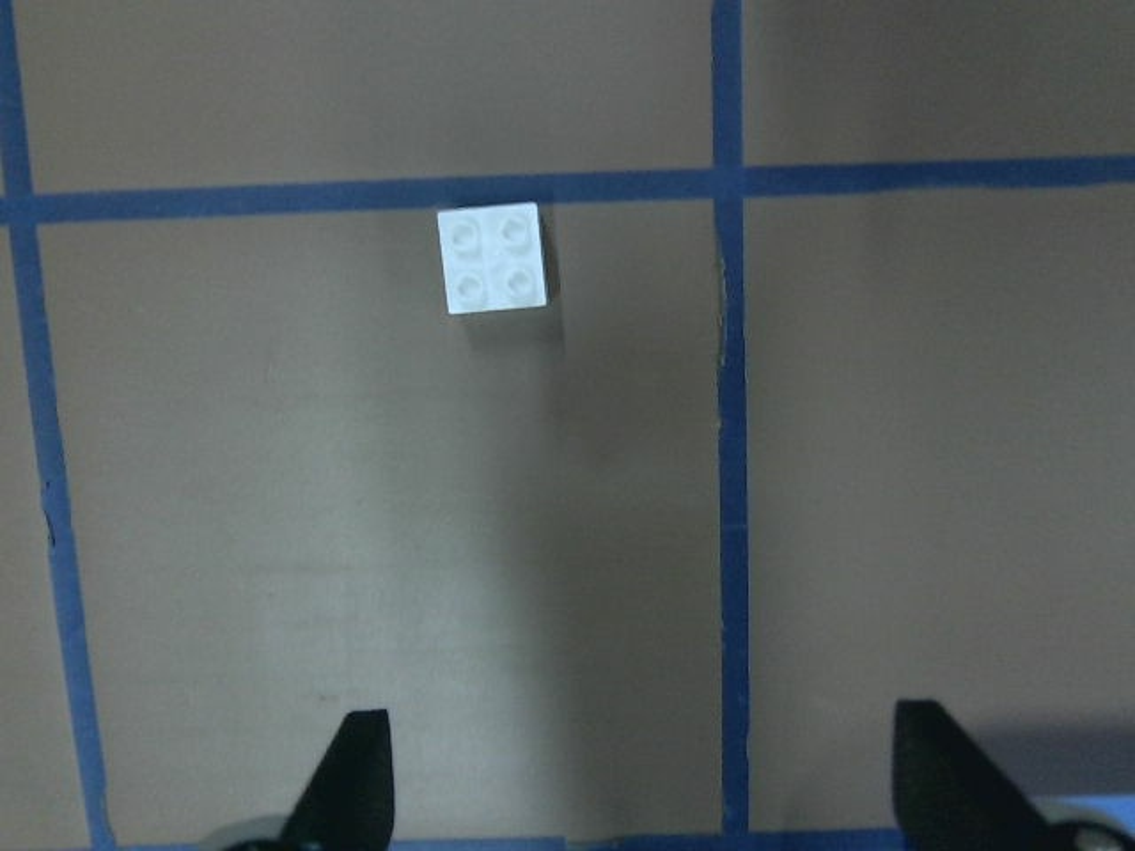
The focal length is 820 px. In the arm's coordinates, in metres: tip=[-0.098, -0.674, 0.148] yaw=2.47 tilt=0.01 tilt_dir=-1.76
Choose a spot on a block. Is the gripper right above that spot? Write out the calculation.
Block: at (490, 243)
Going straight down, the gripper lands at: (611, 550)
Gap right in the image ≈ -0.038 m
Gap up in the image ≈ 0.105 m
Image right, in the arm's axes = (cos(yaw), sin(yaw)) = (cos(2.47), sin(2.47)) = (-0.783, 0.622)
Image up, in the arm's axes = (-sin(yaw), cos(yaw)) = (-0.622, -0.783)
Move = gap right × image right + gap up × image up = -0.038 × (-0.783, 0.622) + 0.105 × (-0.622, -0.783) = (-0.036, -0.106) m
New position = tip + move = (-0.098, -0.674) + (-0.036, -0.106) = (-0.134, -0.780) m
Distance to move = √((-0.036)² + (-0.106)²) = 0.112 m
Lined up (within 0.02 m)? 0.112 ≥ 0.02, so no
